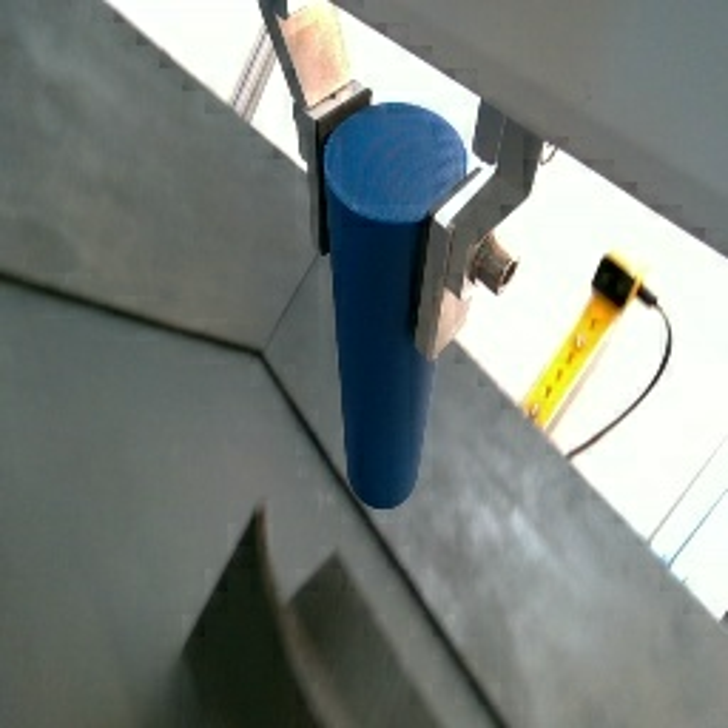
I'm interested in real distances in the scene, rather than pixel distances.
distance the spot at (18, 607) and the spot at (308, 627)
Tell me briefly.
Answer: Roughly 15.3 cm.
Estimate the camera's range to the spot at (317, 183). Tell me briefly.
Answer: Around 13.3 cm.
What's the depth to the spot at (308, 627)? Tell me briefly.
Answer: Looks like 28.1 cm.
